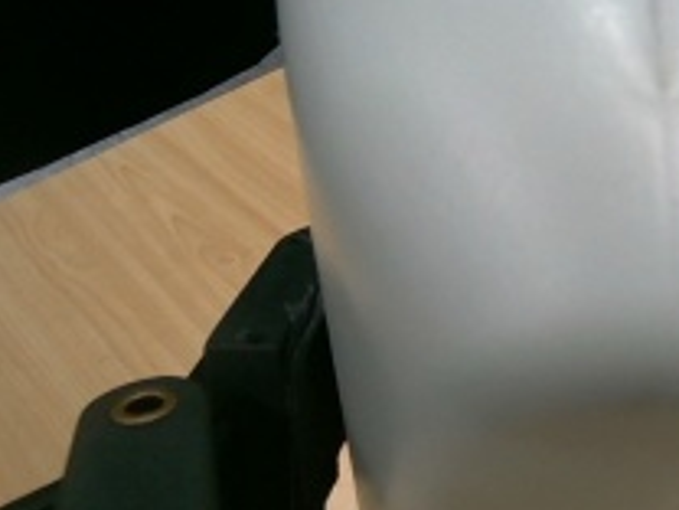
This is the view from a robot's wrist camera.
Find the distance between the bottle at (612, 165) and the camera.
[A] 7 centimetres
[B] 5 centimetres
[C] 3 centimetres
B
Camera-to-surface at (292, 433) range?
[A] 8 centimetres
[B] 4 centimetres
A
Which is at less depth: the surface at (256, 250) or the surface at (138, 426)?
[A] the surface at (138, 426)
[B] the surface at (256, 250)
A
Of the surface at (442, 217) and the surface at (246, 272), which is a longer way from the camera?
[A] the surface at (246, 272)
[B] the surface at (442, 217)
A
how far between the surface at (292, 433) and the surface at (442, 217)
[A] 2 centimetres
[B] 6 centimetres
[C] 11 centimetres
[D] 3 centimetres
D
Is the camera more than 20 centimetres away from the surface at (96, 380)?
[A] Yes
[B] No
A
